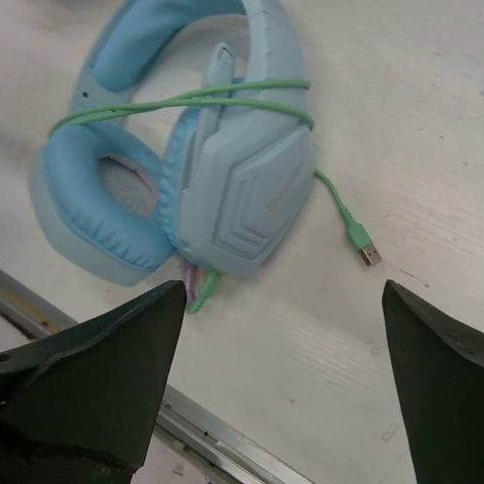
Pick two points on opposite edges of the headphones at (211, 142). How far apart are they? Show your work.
Real size ≈ 15.1 cm
Edges: (47, 142), (311, 142)
Size in pixels = 311 - 47 = 264 px
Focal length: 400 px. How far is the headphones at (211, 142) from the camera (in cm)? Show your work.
Distance = focal length × real size / size in pixels = 400 × 15.1 / 264 = 22.9 cm
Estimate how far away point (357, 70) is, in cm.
27.9
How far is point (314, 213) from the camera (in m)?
0.280
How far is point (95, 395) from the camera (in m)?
0.087
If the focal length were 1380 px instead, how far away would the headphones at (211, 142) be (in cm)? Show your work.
Distance = focal length × real size / size in pixels = 1380 × 15.1 / 264 = 78.9 cm
